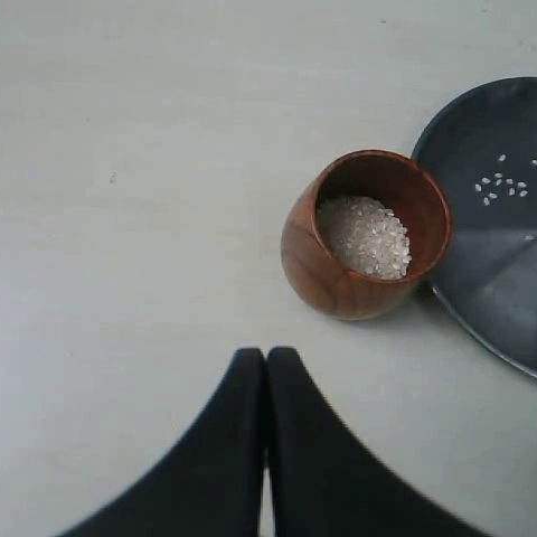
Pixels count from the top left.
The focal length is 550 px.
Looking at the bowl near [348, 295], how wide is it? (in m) Just about 0.087 m.
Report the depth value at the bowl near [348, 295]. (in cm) Estimated at 25.3 cm.
